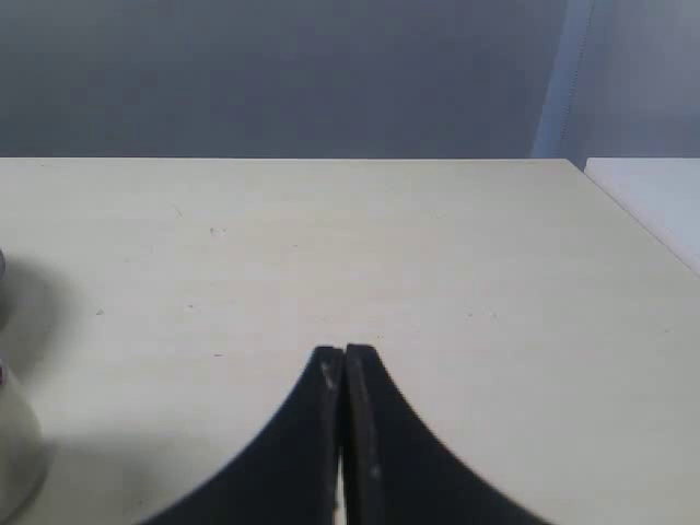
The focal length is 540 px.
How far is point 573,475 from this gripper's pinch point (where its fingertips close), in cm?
24.6

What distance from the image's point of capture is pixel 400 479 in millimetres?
69

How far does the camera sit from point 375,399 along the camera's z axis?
0.091m

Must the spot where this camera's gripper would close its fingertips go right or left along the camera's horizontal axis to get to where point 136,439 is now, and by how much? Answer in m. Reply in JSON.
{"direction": "left", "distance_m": 0.122}

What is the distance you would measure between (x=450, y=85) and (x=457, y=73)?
0.020 metres

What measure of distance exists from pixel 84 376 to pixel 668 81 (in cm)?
76.0

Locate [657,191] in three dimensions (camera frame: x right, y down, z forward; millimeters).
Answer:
(347, -53, 612)

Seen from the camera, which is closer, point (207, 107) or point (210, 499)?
point (210, 499)

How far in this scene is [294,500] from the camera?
2.47 inches

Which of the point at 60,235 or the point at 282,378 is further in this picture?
the point at 60,235

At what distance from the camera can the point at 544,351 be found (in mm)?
389

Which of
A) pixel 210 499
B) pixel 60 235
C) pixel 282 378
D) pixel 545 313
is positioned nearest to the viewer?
pixel 210 499

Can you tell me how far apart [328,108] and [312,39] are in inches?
3.87

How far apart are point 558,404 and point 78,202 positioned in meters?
0.477

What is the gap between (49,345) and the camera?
0.378 meters

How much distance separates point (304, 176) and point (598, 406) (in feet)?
1.273

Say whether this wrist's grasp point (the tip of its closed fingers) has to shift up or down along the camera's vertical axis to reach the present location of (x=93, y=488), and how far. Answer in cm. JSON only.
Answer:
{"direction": "down", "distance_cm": 10.0}

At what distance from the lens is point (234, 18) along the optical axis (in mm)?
734

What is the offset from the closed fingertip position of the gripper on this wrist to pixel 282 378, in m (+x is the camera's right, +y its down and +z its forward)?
(-0.043, 0.061, 0.237)

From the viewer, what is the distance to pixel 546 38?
795mm

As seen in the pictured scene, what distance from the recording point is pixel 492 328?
40.8 cm

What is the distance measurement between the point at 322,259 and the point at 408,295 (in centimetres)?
8.8

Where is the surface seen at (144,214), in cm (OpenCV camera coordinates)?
(-20.1, -2.4, 53.5)

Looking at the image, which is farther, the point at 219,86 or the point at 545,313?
the point at 219,86

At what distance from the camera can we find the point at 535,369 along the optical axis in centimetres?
37.4

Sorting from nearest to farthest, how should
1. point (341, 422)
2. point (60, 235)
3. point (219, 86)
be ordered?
1. point (341, 422)
2. point (60, 235)
3. point (219, 86)

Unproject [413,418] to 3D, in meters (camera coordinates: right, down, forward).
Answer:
(0.010, 0.029, 0.086)
